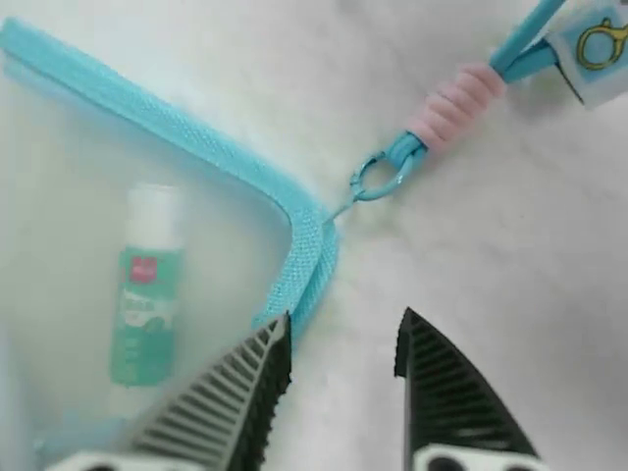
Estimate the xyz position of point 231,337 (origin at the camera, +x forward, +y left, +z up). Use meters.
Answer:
(0.186, 0.035, -0.042)

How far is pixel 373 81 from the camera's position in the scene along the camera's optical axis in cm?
16.7

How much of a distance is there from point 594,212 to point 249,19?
0.14 m

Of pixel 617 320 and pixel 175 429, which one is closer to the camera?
pixel 175 429

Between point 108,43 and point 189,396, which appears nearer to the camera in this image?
point 189,396

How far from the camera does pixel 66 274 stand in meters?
0.20

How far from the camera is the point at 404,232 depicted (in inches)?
6.73

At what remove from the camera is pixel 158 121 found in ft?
0.58

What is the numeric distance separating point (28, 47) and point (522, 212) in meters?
0.21

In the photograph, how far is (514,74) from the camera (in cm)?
15.2

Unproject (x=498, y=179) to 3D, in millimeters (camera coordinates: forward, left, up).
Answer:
(163, -68, 21)

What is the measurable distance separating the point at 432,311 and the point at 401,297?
13 millimetres

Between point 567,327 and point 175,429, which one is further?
point 567,327

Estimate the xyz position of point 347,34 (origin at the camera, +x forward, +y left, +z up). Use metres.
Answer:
(0.166, -0.013, 0.076)

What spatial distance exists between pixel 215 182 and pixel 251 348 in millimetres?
89

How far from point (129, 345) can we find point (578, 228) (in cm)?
18.0

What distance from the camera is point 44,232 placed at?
20.0 cm

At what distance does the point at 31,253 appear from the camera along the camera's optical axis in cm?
20.2

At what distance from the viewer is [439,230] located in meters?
0.17

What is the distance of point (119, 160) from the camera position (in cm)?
18.8

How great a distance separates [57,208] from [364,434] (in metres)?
0.16
